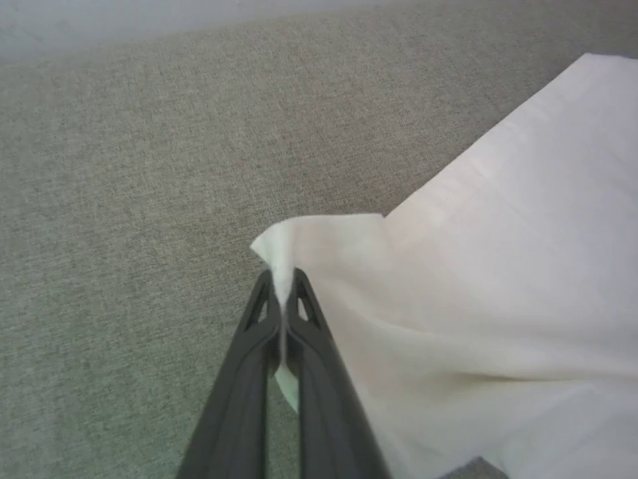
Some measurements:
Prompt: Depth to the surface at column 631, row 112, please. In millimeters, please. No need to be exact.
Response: 204 mm

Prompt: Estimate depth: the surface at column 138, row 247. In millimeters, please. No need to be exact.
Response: 134 mm

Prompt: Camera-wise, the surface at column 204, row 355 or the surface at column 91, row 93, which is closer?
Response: the surface at column 204, row 355

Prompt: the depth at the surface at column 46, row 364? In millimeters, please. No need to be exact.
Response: 112 mm

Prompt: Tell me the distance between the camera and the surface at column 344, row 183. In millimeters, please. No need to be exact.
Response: 160 mm

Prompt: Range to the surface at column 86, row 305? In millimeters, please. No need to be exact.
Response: 122 mm

